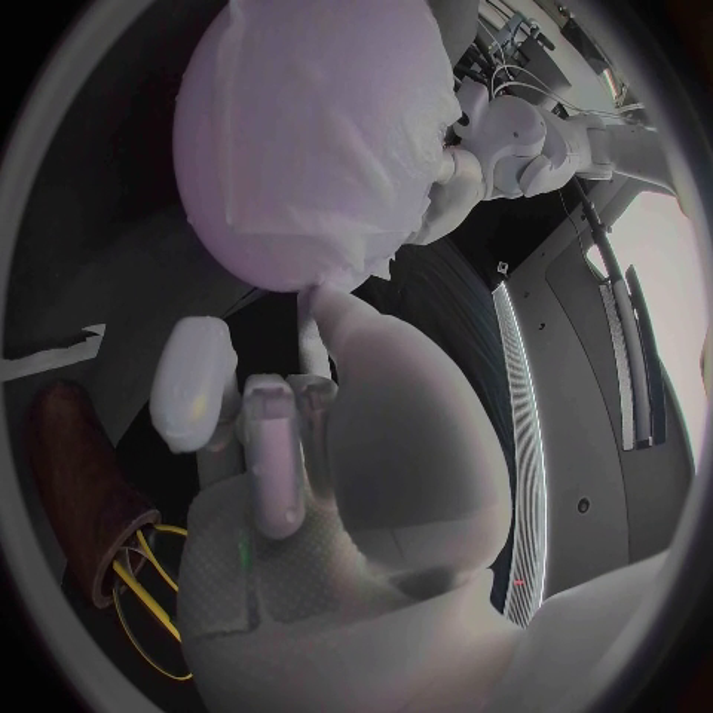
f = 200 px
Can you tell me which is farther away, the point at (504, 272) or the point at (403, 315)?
the point at (504, 272)
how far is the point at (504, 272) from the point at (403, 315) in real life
219 cm
